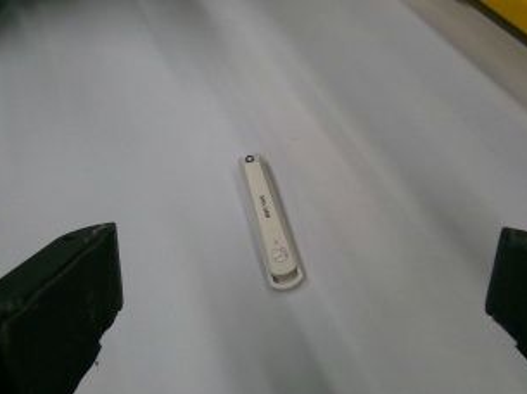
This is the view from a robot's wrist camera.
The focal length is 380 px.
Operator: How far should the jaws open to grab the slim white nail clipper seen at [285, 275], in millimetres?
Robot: about 13 mm
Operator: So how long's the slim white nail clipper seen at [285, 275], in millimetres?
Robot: about 70 mm
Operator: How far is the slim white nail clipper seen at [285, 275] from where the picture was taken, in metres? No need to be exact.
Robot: about 0.17 m
